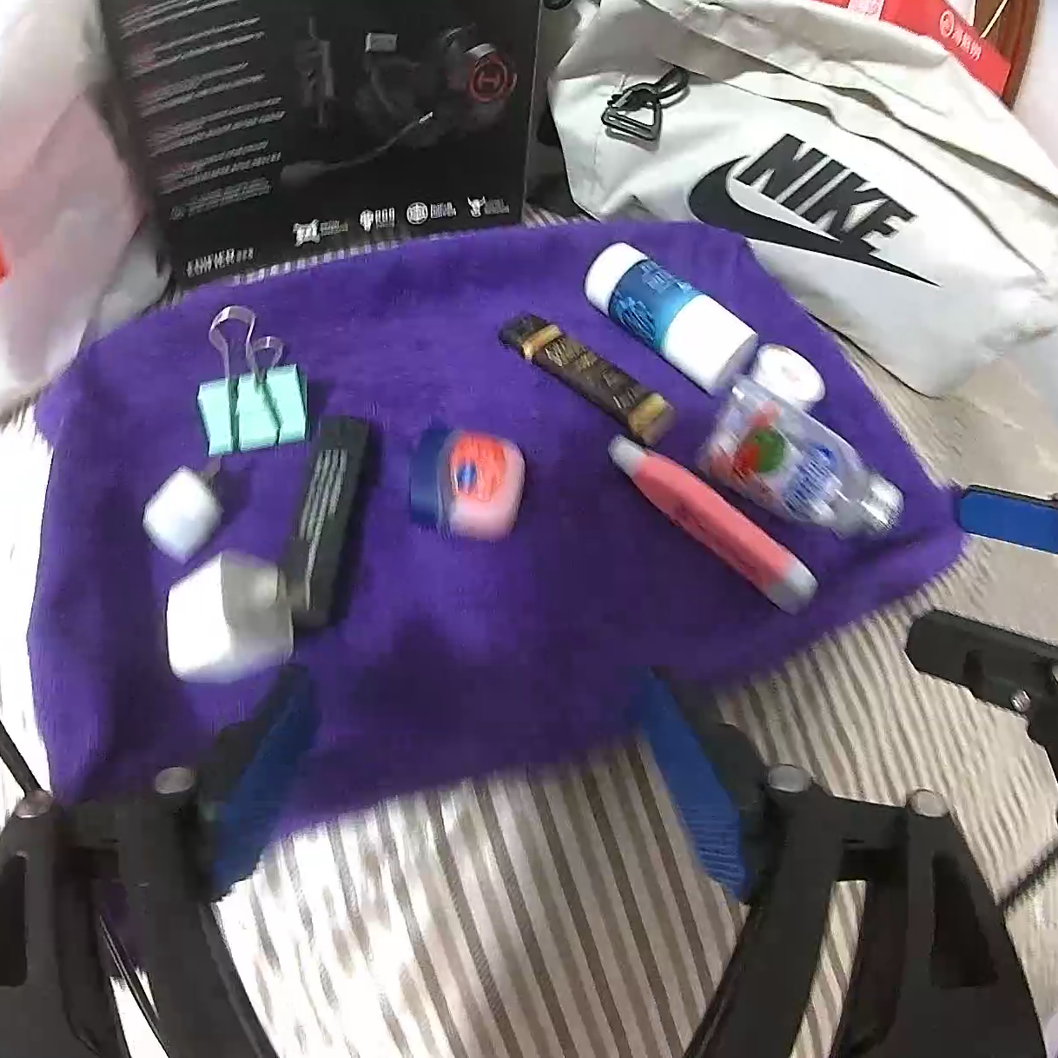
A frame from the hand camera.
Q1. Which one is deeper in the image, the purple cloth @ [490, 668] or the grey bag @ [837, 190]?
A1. the grey bag

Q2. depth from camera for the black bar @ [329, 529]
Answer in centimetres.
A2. about 16.6 centimetres

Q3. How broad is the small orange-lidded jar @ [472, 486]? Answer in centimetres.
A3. about 3.6 centimetres

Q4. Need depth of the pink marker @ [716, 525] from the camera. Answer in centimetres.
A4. about 16.9 centimetres

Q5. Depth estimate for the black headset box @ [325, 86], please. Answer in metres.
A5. about 0.180 metres

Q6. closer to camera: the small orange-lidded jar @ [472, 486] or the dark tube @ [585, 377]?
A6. the small orange-lidded jar

